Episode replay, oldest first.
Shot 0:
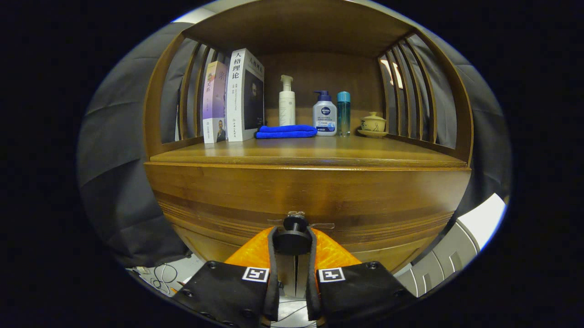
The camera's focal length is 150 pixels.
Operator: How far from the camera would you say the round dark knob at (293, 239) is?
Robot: Approximately 4.5 inches
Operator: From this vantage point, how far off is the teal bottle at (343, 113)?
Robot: Approximately 13.5 inches
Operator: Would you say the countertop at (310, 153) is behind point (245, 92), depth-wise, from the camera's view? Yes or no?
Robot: No
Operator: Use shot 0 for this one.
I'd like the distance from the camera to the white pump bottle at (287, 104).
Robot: Approximately 13.4 inches
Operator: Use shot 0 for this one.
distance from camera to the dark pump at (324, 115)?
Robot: Approximately 13.2 inches
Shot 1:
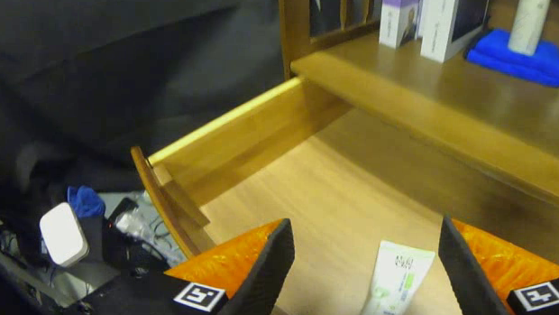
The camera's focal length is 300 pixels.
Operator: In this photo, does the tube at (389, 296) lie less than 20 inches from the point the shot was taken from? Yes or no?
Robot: Yes
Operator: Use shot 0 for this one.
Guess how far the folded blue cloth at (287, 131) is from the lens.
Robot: Approximately 12.5 inches
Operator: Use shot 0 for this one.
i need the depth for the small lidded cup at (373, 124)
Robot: Approximately 13.2 inches
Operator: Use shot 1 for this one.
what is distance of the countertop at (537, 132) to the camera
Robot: Approximately 7.5 inches
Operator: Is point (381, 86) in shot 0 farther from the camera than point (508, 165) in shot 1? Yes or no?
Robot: Yes
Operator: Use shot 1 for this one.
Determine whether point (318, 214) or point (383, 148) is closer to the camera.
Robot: Point (318, 214)
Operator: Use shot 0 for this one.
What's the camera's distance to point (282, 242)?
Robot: Approximately 4.6 inches
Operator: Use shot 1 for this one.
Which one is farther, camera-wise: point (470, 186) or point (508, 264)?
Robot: Point (470, 186)
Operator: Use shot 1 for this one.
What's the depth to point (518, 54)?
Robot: Approximately 9.7 inches
